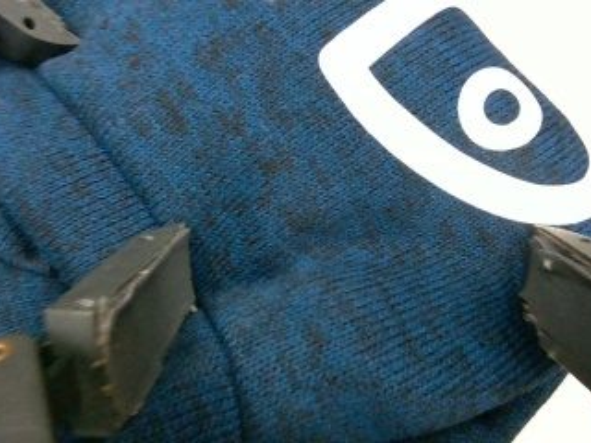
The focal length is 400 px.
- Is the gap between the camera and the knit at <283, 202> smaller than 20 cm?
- Yes.
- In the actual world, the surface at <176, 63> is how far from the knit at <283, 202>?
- 5.5 cm.
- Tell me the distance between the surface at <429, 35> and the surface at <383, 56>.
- 1.7 cm.
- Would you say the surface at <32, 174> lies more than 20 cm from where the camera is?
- No.
